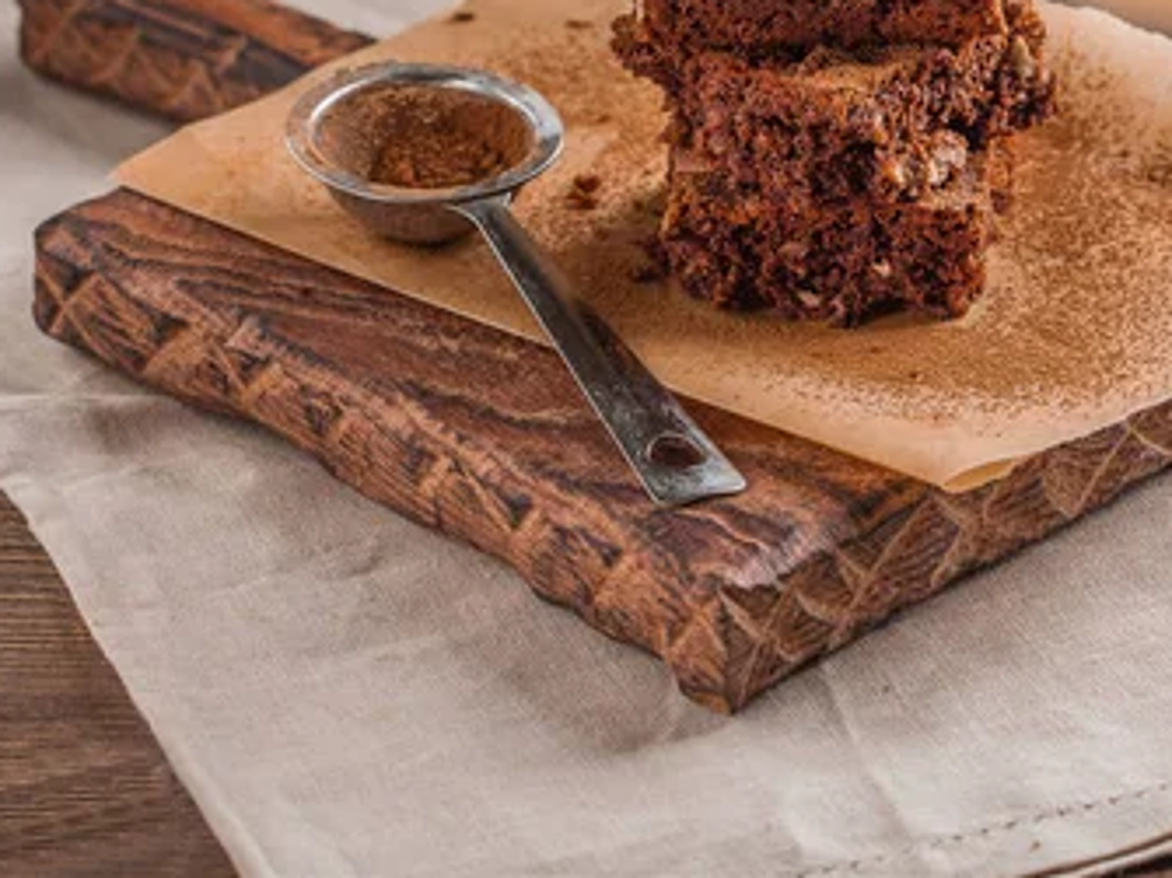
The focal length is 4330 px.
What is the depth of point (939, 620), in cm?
74.5
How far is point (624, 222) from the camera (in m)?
0.815
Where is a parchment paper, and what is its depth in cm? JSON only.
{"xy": [939, 404], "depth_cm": 75.9}
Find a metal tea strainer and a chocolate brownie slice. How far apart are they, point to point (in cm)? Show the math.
Metal tea strainer: at (484, 201), depth ≈ 79.1 cm
Chocolate brownie slice: at (851, 110), depth ≈ 76.3 cm
Gap in the image plane ≈ 6.9 cm
Depth gap = 79.1 − 76.3 = 2.8 cm
Distance = √(gap in the image plane² + depth gap²) = √(6.9² + 2.8²) = 7.4 cm
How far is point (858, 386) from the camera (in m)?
0.765
